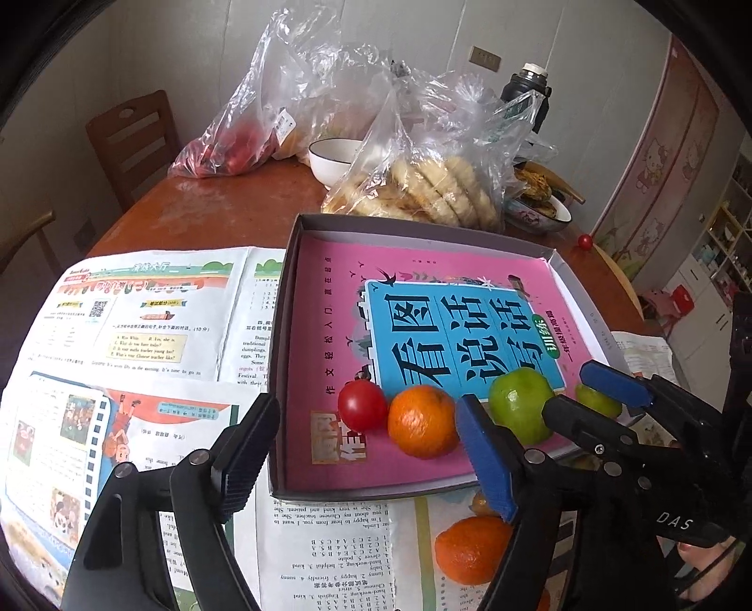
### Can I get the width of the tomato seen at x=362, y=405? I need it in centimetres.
2.7 centimetres

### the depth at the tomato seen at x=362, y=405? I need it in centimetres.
14.7 centimetres

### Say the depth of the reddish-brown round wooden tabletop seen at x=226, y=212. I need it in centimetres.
30.6 centimetres

